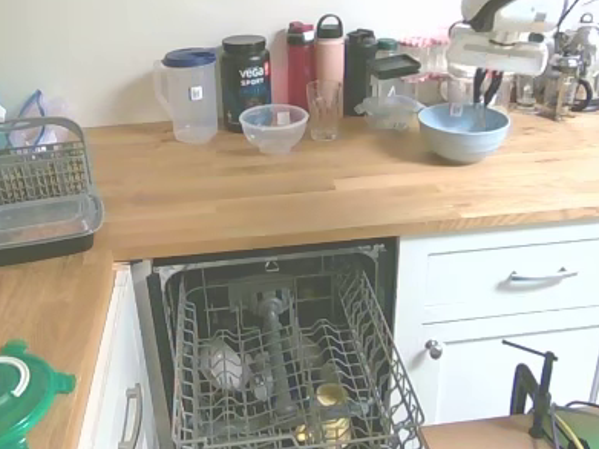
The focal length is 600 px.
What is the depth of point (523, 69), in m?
1.254
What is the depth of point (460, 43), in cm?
125.4
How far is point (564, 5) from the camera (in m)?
1.066
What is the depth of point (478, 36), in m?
1.237
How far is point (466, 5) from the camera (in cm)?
110.1
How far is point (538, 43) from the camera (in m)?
1.201
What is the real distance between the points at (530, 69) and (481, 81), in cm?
9.7
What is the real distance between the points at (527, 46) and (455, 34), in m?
0.140
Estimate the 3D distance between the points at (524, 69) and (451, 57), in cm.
14.9
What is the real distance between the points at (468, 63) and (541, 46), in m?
0.141
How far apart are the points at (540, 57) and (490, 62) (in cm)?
9.2
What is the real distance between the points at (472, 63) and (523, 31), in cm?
17.6
